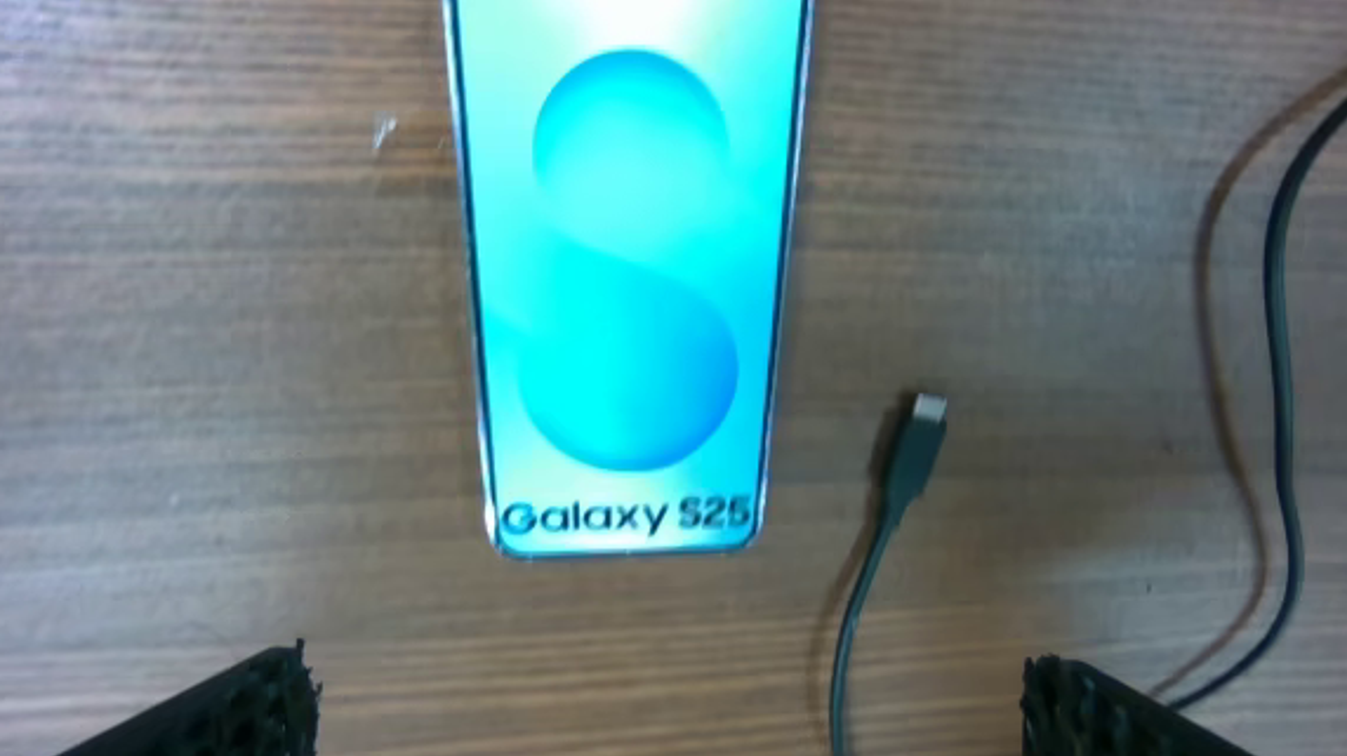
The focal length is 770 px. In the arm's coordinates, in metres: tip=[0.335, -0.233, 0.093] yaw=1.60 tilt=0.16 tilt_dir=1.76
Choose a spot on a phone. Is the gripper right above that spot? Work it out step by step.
Phone: at (627, 95)
Going straight down, the gripper lands at: (617, 398)
Offset right in the image ≈ 0.003 m
Offset up in the image ≈ 0.066 m
Image right, in the arm's axes = (cos(yaw), sin(yaw)) = (cos(1.60), sin(1.60)) = (-0.029, 1.000)
Image up, in the arm's axes = (-sin(yaw), cos(yaw)) = (-1.000, -0.029)
Move = offset right · image right + offset up · image up = 0.003 · (-0.029, 1.000) + 0.066 · (-1.000, -0.029) = (-0.066, 0.001) m
Goal = tip + move = (0.335, -0.233) + (-0.066, 0.001) = (0.269, -0.232) m
Length of the move = √((-0.066)² + 0.001²) = 0.066 m
Lined up (within 0.02 m)? 0.066 ≥ 0.02, so no
